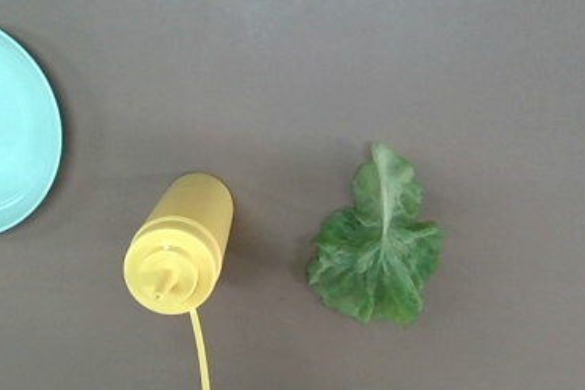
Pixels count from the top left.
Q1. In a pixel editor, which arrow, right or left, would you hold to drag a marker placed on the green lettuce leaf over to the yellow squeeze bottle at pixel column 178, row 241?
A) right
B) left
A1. B) left

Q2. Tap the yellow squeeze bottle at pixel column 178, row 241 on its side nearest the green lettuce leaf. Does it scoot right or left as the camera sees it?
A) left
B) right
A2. A) left

